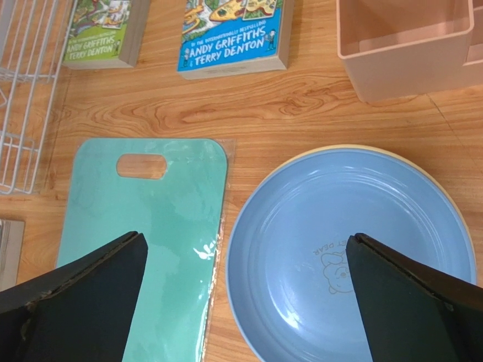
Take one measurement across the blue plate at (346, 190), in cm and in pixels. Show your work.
Actual span ≈ 20.0 cm
Opposite edges: (261, 359), (421, 169)
Apparent span = √((421 − 261)² + (359 − 169)²) = 248 px
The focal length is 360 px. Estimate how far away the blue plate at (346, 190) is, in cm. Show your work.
Depth = focal length × actual span ÷ apparent span = 360 × 20.0 ÷ 248 = 29.0 cm
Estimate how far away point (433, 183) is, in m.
0.265
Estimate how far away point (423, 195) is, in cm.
27.6
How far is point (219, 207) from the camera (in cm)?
38.5
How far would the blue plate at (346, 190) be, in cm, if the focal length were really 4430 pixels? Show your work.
Depth = focal length × actual span ÷ apparent span = 4430 × 20.0 ÷ 248 = 357.3 cm
